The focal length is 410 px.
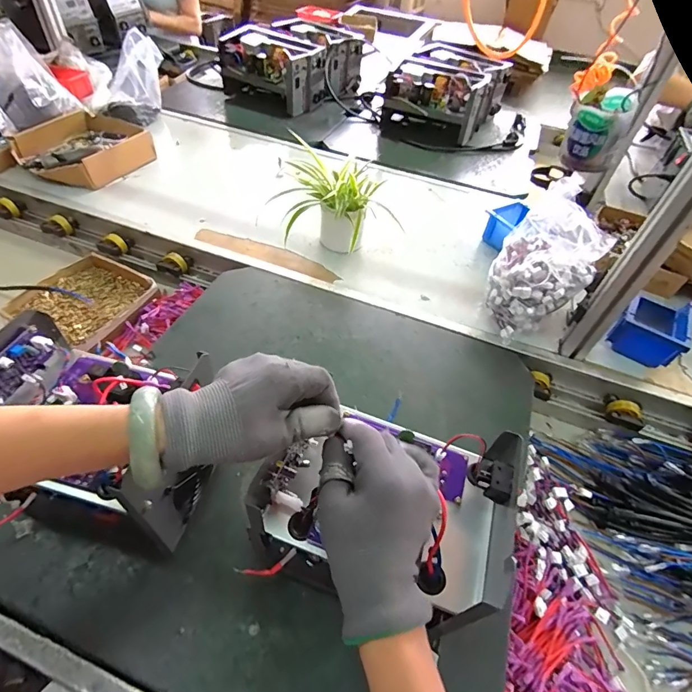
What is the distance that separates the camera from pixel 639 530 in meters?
0.601

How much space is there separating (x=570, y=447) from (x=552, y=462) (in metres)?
0.040

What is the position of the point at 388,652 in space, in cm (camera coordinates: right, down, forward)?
(2.6, 18.9, 25.5)

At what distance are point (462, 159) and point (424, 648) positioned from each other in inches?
48.56

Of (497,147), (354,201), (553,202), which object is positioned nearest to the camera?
(553,202)

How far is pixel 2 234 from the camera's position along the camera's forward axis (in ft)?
3.133

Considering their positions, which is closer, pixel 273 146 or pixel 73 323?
pixel 73 323

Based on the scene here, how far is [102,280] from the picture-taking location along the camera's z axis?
843 mm

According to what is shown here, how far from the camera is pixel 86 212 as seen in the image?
91.7cm

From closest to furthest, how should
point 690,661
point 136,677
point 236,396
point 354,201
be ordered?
point 236,396 < point 136,677 < point 690,661 < point 354,201

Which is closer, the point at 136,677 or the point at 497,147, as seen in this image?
the point at 136,677

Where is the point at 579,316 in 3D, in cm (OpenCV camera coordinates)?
(38.5, -4.9, 68.2)

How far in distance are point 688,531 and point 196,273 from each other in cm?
95.9

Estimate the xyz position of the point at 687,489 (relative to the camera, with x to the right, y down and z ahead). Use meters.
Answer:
(0.515, 0.217, 0.624)

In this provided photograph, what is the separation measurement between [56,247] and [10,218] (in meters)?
0.148

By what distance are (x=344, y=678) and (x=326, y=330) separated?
468mm

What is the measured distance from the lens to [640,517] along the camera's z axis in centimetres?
60.4

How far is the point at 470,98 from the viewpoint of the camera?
115.3cm

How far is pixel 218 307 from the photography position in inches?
28.82

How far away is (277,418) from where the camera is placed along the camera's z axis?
29.4cm

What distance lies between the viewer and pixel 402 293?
0.793m

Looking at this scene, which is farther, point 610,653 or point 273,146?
point 273,146

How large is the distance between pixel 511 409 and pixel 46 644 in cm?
64.1
